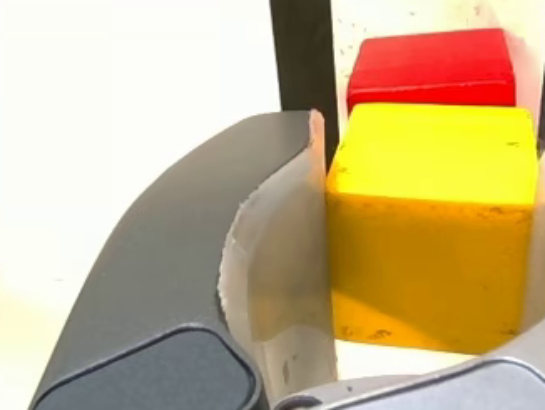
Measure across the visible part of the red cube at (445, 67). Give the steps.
Physical size ≈ 4.0 cm
Edge pixels: (352, 70), (511, 66)
Apparent size = √((511 - 352)² + (70 - 66)²) = 159 px
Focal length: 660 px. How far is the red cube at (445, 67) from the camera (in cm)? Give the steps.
Distance = focal length · physical size / apparent size = 660 · 4.0 / 159 = 16.6 cm
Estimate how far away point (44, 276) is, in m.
0.264
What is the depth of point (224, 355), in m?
0.071
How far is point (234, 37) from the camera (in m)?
0.200
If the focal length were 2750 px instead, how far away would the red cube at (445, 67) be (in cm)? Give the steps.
Distance = focal length · physical size / apparent size = 2750 · 4.0 / 159 = 69.2 cm
